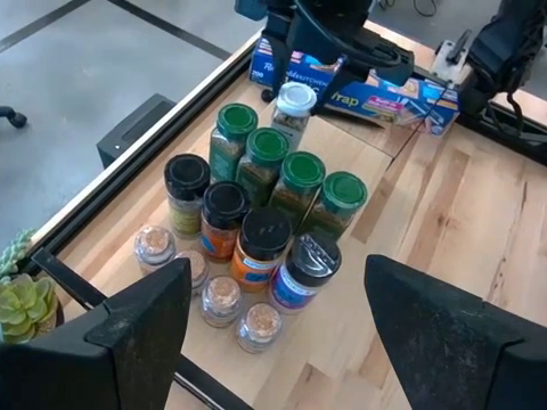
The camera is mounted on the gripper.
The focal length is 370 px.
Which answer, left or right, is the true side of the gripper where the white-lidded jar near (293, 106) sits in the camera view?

right

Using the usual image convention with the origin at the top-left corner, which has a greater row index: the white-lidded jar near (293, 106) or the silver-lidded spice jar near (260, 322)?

the silver-lidded spice jar

